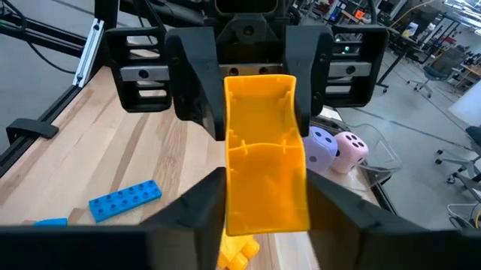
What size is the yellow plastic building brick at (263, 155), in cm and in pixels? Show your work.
Physical size ≈ 6.5 cm
Edge pixels: (260, 75), (267, 231)
Apparent size = √((267 - 260)² + (231 - 75)²) = 156 px
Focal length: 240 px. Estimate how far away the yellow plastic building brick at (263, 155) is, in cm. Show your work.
Depth = focal length · physical size / apparent size = 240 · 6.5 / 156 = 10.0 cm
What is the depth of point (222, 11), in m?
0.169
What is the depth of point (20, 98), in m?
1.494
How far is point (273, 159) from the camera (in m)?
0.100
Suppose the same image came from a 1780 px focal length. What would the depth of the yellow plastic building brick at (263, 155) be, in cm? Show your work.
Depth = focal length · physical size / apparent size = 1780 · 6.5 / 156 = 74.2 cm
